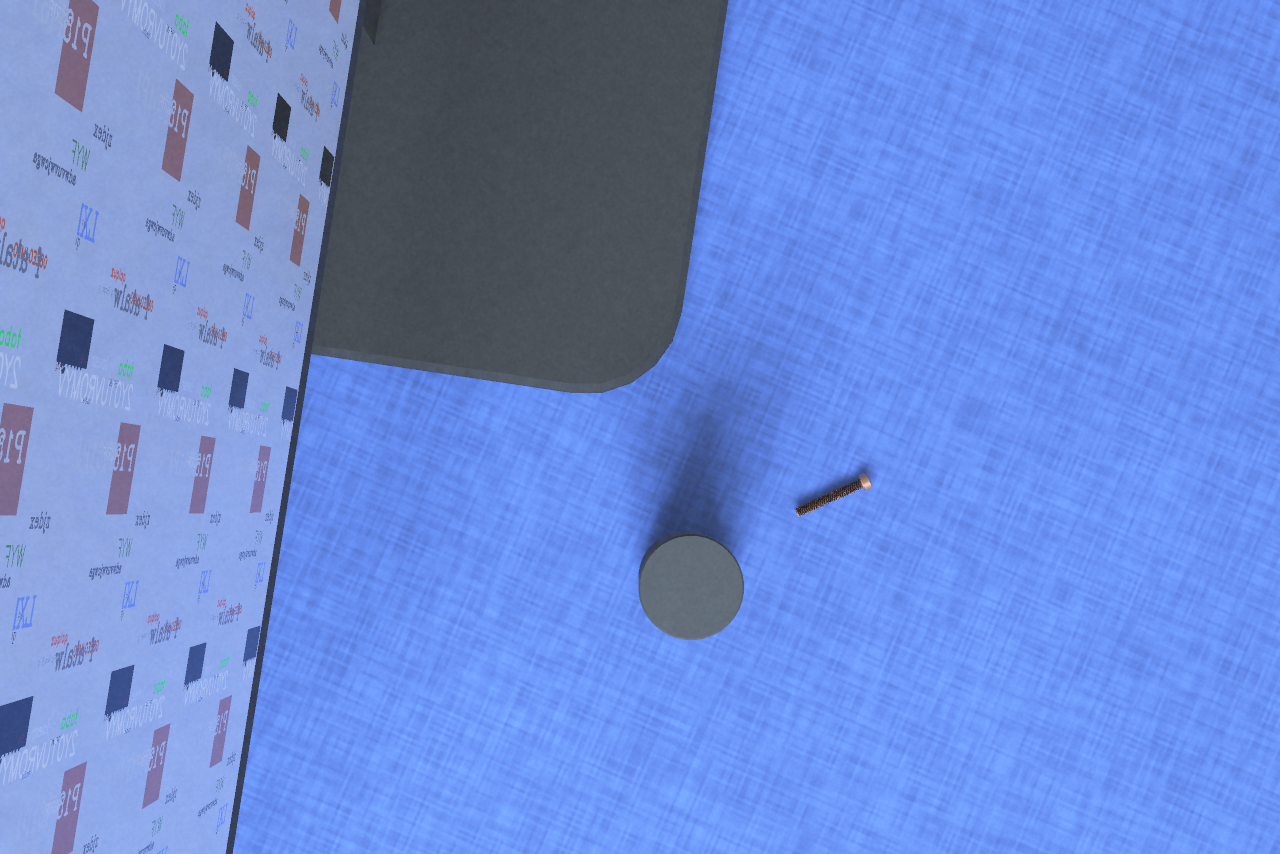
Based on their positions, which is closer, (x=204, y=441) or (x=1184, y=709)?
(x=204, y=441)

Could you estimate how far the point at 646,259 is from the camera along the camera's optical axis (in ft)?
1.639

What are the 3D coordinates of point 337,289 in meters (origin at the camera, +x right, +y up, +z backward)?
(-0.079, 0.036, -0.499)

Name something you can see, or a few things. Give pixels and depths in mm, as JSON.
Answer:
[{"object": "cylinder", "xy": [690, 585], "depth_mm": 444}]

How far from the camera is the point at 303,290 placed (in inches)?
15.85

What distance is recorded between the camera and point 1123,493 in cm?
50.7

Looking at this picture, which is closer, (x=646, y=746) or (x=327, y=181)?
(x=327, y=181)

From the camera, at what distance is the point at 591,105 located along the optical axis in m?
0.501

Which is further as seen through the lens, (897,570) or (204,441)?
(897,570)

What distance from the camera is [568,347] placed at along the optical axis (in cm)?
49.9

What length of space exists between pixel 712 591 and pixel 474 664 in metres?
0.089

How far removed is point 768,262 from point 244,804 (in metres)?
0.200

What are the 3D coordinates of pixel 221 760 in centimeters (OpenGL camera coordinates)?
(-8.6, -6.8, -39.0)

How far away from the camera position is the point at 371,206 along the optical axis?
0.500m

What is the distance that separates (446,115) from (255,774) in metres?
0.181

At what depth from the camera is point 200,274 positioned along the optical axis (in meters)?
0.313

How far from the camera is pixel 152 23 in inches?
10.44

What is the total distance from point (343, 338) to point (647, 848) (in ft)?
0.513
